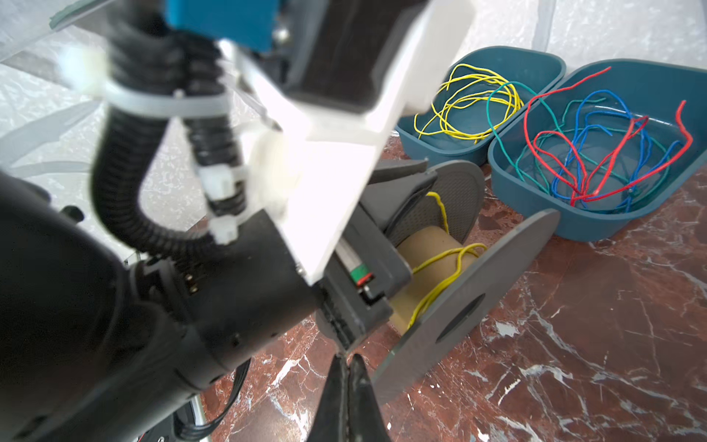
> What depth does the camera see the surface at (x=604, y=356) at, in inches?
9.3 in
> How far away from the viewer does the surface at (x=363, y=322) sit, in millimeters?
84 mm
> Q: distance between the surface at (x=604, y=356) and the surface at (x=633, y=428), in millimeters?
51 mm
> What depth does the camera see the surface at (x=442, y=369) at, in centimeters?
27.1 cm
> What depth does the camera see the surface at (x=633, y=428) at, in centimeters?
20.8 cm
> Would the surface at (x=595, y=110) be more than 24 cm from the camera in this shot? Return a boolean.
True
